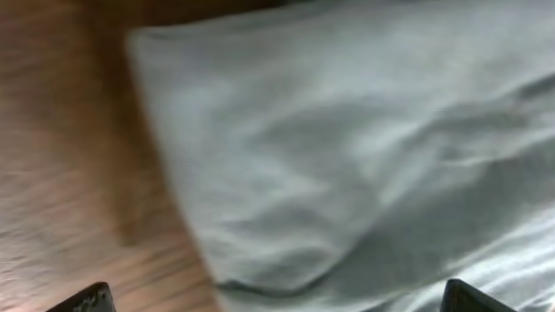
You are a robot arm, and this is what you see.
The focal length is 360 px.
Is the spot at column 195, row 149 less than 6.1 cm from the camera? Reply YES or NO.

NO

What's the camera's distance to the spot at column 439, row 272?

15.1 cm

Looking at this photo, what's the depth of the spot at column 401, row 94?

11.2 cm

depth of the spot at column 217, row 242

11.3 cm

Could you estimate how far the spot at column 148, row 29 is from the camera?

8.1 cm

